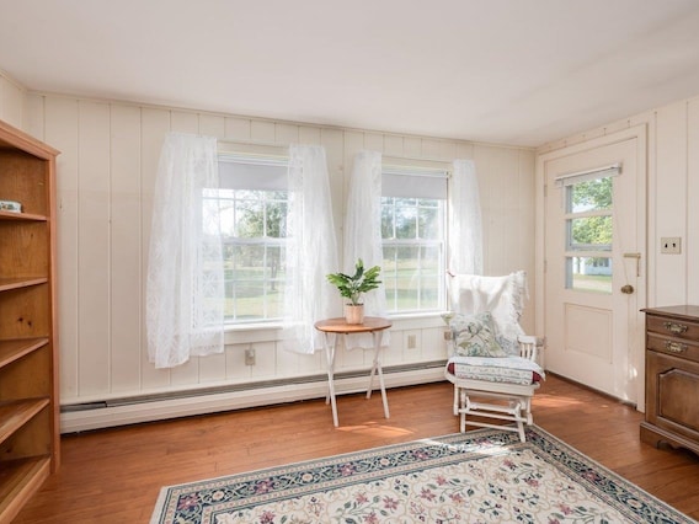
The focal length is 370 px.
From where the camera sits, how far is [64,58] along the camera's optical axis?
213 centimetres

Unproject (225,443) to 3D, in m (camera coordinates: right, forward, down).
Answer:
(-0.84, 2.55, 1.24)

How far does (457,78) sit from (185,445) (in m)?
3.02

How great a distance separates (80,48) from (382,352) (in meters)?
3.03

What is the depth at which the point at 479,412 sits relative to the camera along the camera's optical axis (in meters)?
2.84

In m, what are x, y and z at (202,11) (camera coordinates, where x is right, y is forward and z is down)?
(-0.68, 1.72, -1.15)

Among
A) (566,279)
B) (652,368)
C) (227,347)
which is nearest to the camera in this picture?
(652,368)

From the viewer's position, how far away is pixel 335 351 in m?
3.03

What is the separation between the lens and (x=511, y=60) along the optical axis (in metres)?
2.16

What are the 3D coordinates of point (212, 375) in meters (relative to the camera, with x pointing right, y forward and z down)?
(-1.10, 3.00, 0.91)

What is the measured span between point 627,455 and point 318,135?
320cm

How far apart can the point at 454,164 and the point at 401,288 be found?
131 centimetres

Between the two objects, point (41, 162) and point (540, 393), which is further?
point (540, 393)

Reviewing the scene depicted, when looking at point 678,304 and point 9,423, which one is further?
point 678,304

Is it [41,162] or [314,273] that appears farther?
[314,273]

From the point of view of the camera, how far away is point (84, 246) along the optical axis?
8.85 feet

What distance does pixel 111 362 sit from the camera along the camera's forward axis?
109 inches

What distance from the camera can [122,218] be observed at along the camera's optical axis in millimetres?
2773

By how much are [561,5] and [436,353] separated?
9.43ft

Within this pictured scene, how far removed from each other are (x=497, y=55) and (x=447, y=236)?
6.11 ft

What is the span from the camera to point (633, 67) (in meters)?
2.22

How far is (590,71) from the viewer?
2292mm

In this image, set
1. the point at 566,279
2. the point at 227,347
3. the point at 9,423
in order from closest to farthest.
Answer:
the point at 9,423
the point at 227,347
the point at 566,279
